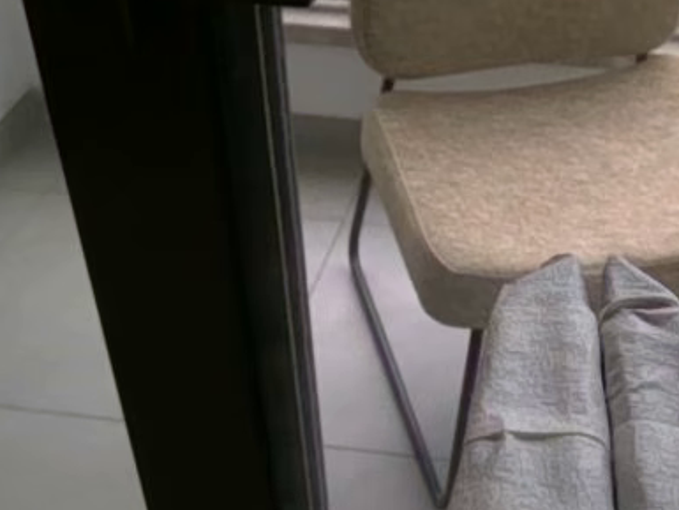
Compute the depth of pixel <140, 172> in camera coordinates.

~53.3 cm

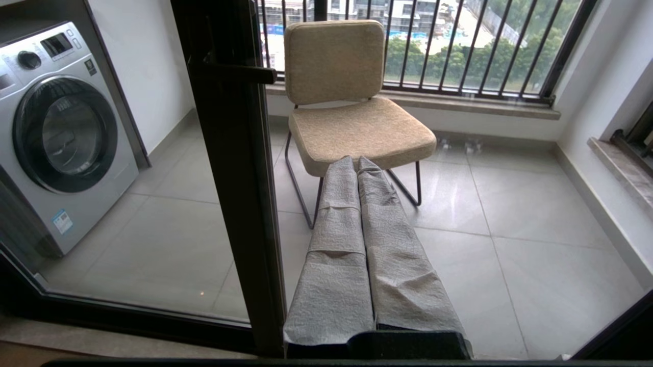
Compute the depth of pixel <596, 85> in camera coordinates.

~177.9 cm

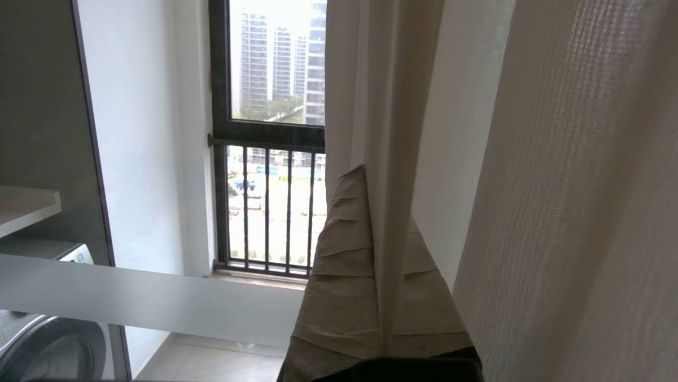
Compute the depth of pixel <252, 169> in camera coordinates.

~199.4 cm

